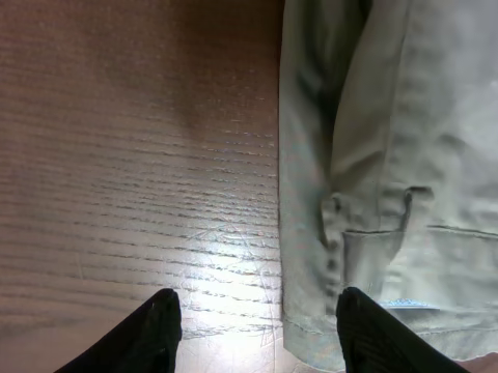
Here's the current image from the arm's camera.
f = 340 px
Operator question: how far should I jog the arm left/right and up/down to center on the fabric at column 436, row 86, in centimeters? A rough figure will do.
=> Right by 8 centimetres, up by 5 centimetres
How far forward of the tool tip is the fabric at column 436, row 86, along the tool axis, in centimeters? A rough figure will do.
=> 8 centimetres
